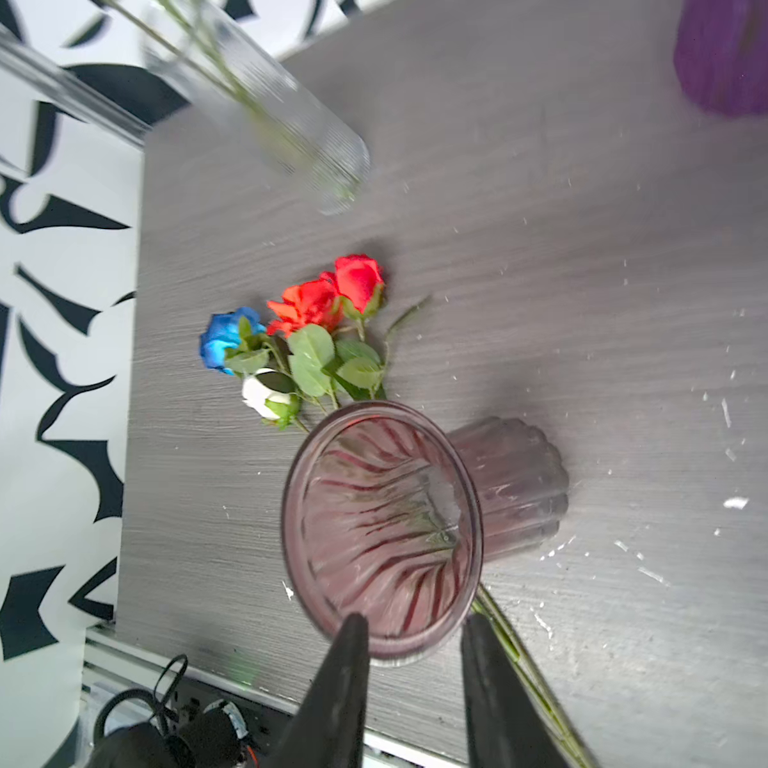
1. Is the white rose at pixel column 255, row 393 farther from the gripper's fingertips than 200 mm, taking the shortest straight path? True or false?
True
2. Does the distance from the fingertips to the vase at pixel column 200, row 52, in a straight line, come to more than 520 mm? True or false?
False
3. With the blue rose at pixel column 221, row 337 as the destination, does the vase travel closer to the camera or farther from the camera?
farther
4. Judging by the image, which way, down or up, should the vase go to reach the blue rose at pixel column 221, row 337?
down
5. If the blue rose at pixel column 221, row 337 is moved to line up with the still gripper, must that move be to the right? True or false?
True
